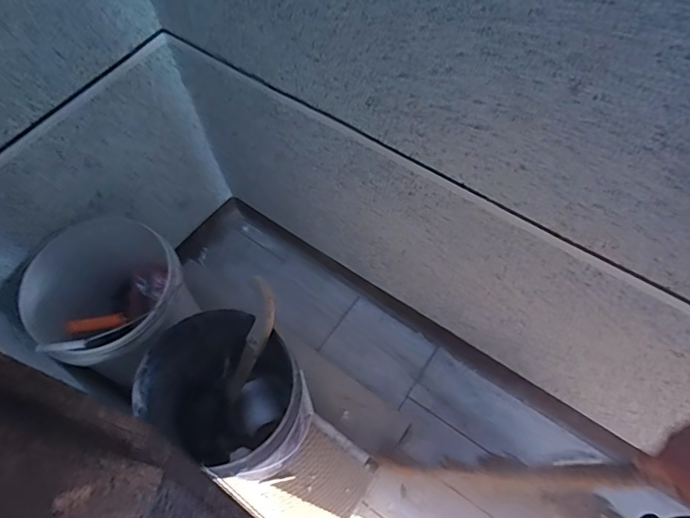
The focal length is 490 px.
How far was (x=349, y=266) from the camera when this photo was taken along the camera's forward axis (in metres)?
1.321

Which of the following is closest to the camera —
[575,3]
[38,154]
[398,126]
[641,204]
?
[575,3]

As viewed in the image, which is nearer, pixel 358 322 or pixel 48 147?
pixel 48 147

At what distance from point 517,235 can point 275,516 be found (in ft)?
2.681

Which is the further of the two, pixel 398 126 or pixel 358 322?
pixel 358 322

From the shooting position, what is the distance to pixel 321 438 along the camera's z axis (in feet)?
3.844

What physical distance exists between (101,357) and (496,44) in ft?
2.794

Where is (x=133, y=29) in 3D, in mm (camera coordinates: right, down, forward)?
(-405, -438, 943)

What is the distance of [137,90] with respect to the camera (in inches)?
40.51

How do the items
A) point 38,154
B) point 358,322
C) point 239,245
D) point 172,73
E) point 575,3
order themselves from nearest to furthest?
1. point 575,3
2. point 38,154
3. point 172,73
4. point 358,322
5. point 239,245

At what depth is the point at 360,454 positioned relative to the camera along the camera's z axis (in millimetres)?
1170

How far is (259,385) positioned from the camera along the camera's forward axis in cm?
114.7

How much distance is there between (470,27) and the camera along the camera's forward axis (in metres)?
0.558

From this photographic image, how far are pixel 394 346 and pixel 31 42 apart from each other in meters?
1.034

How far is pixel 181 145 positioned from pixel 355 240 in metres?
0.488

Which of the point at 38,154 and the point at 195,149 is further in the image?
the point at 195,149

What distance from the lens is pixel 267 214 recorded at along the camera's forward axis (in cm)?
140.1

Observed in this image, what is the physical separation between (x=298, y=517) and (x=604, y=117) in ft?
3.335

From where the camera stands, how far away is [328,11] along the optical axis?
26.42 inches

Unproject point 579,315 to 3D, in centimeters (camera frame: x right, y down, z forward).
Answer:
(40.1, 9.6, 84.1)

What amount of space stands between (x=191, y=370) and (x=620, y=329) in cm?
82.4

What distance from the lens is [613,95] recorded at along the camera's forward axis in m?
0.519

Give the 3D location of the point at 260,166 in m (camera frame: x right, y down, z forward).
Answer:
(-0.204, -0.225, 1.194)
